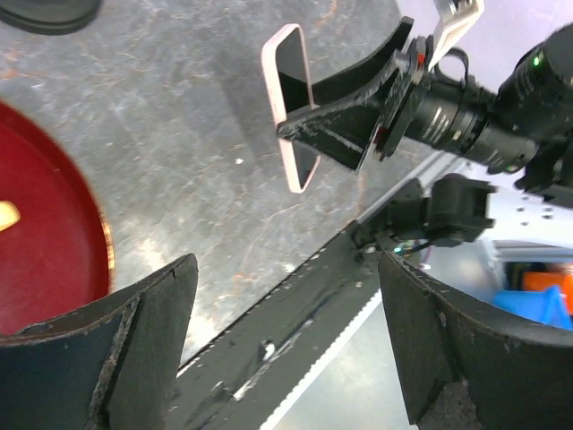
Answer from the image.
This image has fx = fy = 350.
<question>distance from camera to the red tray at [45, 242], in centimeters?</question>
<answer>Looks like 28.3 cm.</answer>
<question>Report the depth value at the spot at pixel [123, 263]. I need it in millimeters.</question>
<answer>About 320 mm from the camera.</answer>
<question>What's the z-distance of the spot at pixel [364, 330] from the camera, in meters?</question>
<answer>I'd say 0.505 m.</answer>
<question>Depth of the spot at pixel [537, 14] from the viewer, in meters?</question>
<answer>It's about 0.557 m away.</answer>
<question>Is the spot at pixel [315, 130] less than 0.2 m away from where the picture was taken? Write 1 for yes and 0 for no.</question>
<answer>0</answer>
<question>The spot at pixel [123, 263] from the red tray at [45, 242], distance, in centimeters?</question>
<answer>Close to 6.4 cm.</answer>
